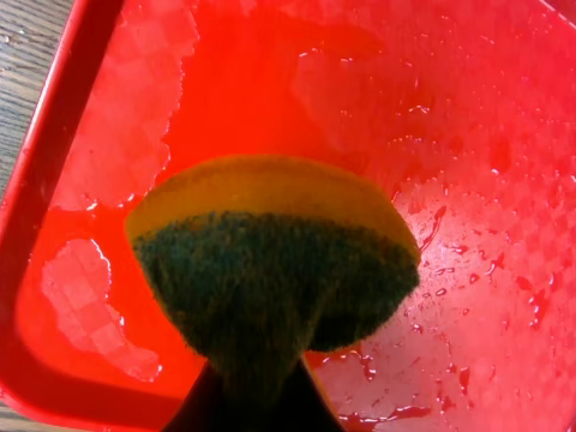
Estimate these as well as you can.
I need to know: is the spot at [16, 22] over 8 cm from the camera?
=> Yes
